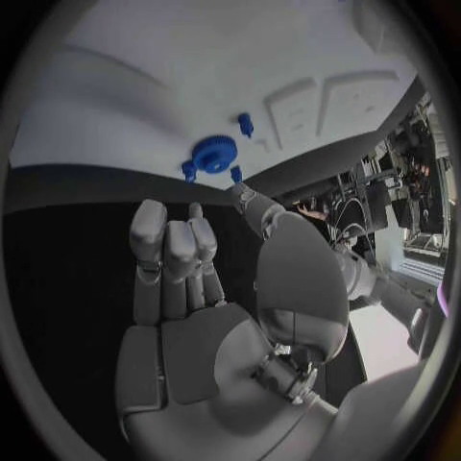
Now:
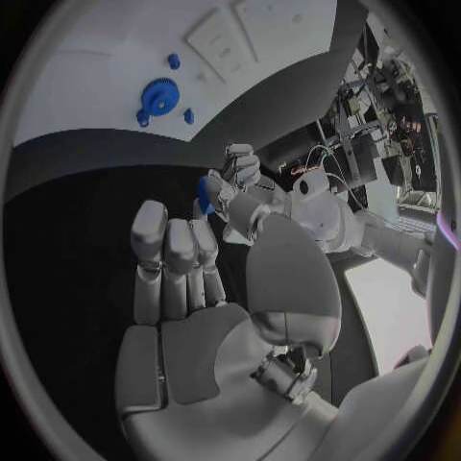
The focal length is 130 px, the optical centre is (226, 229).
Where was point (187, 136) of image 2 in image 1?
[226, 186]
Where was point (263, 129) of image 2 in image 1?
[292, 182]
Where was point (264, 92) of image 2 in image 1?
[307, 157]
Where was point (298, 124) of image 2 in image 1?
[323, 177]
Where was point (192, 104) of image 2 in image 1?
[242, 163]
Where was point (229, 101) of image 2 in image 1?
[275, 163]
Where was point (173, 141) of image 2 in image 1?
[209, 189]
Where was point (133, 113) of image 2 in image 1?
[179, 163]
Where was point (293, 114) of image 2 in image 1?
[322, 172]
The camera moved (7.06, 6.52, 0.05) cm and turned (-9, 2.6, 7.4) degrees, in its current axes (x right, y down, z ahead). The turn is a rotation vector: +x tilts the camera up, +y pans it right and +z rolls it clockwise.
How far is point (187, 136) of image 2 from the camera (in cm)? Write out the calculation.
Match in image 1: (226, 186)
Lens distortion: too large to triangulate
Depth ≈ 30.3 cm
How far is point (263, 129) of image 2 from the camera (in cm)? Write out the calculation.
Match in image 1: (292, 182)
Lens distortion: too large to triangulate
Depth ≈ 45.0 cm
